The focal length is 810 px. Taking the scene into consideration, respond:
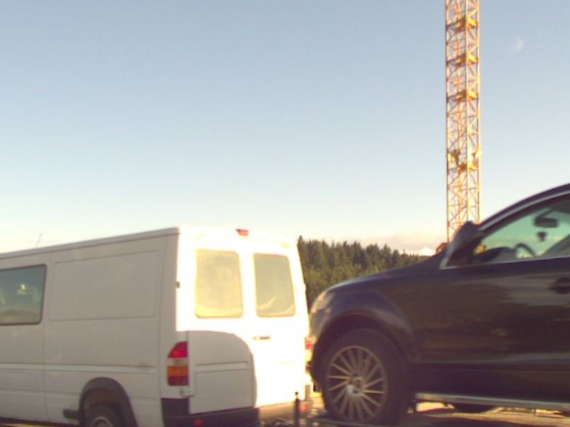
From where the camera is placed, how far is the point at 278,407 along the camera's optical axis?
6300 mm

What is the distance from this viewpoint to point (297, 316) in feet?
21.0

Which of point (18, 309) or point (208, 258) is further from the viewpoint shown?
point (18, 309)

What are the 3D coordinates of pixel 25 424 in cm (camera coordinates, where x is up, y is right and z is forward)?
(-228, -288, 884)

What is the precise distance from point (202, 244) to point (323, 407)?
1.76 meters

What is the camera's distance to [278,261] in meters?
6.45

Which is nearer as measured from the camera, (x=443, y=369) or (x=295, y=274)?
(x=443, y=369)

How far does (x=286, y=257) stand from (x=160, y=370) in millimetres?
1702

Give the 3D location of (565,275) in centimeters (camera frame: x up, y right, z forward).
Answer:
(-36, 169, 484)

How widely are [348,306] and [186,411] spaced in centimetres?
189

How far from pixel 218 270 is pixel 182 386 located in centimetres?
101

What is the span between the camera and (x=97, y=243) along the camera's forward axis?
8156 mm

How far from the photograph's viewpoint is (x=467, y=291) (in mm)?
5673

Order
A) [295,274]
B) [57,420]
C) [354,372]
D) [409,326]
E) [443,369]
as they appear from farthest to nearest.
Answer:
1. [57,420]
2. [409,326]
3. [354,372]
4. [295,274]
5. [443,369]

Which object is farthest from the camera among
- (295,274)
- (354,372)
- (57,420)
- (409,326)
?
(57,420)

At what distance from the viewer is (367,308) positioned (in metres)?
7.16

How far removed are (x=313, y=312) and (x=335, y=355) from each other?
45cm

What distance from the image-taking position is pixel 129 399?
7.50 metres

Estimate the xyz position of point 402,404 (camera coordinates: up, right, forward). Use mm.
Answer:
(-1723, 1093, 7364)

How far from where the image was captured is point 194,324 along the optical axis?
22.8ft

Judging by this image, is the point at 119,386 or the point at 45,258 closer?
the point at 119,386

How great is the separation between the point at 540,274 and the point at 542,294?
0.43 feet

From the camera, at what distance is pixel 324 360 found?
21.5 feet
